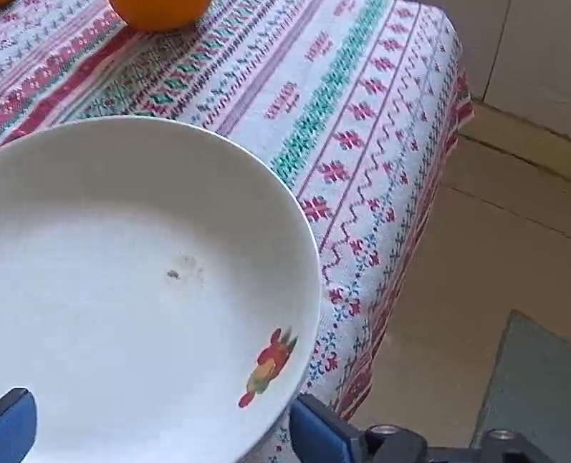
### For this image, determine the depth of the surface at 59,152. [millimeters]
Around 235 mm.

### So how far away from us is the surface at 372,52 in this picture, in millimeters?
Estimated at 361 mm.

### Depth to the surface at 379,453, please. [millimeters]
That's 91 mm.

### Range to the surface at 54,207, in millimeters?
About 235 mm from the camera.

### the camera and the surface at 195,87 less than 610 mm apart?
yes

